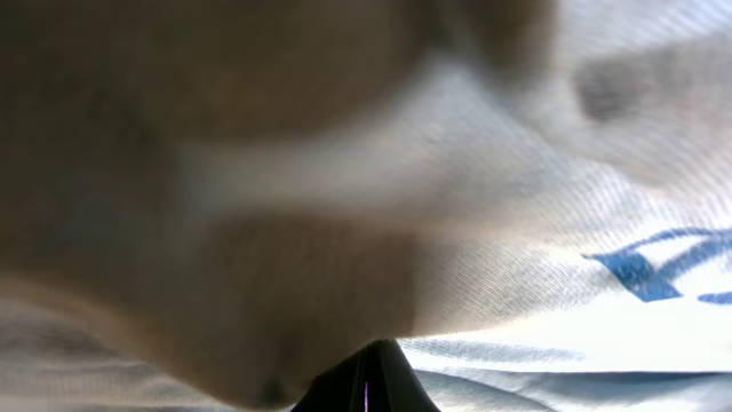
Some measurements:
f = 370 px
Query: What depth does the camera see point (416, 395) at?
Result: approximately 5.9 centimeters
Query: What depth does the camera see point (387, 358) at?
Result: approximately 7.1 centimeters
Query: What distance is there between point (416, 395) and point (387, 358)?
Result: approximately 1.3 centimeters
